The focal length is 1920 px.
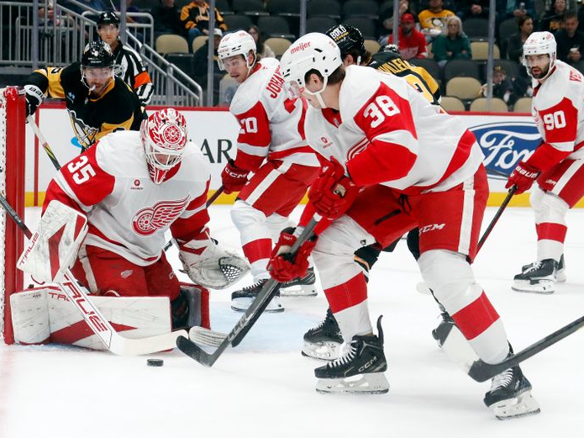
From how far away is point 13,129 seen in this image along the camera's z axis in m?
6.54

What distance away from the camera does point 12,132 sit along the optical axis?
654 centimetres

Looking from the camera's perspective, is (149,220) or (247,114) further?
(247,114)

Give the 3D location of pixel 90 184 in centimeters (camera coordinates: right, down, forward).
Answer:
(-65, -11, 617)

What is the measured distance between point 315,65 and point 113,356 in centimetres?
157

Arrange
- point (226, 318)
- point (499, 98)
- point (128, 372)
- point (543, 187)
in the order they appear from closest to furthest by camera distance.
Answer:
point (128, 372) < point (226, 318) < point (543, 187) < point (499, 98)

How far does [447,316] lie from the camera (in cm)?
679

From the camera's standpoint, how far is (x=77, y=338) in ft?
21.3

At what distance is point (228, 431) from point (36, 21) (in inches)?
410

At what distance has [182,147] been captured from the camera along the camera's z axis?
241 inches

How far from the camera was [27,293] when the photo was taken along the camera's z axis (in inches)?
249

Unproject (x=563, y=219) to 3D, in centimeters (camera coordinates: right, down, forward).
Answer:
(135, 0, 957)

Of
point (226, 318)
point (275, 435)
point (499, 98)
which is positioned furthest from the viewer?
point (499, 98)

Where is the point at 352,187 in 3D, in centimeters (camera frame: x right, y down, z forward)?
(17, -9, 530)

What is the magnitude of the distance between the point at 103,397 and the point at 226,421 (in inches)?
19.7

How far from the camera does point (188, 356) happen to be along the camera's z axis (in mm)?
6404

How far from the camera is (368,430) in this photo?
507cm

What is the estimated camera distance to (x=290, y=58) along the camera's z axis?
5.31 meters

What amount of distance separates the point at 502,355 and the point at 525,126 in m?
10.7

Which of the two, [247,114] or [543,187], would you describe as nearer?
[247,114]

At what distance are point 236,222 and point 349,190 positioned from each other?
297cm

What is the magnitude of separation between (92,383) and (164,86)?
34.2 ft

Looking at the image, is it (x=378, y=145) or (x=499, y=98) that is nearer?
(x=378, y=145)
